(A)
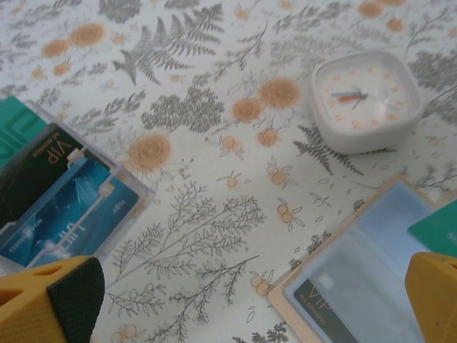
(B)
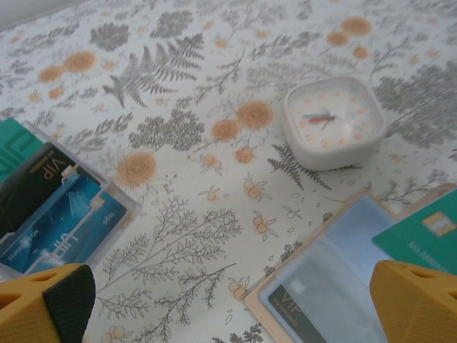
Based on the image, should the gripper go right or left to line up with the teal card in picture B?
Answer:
left
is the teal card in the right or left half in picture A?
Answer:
left
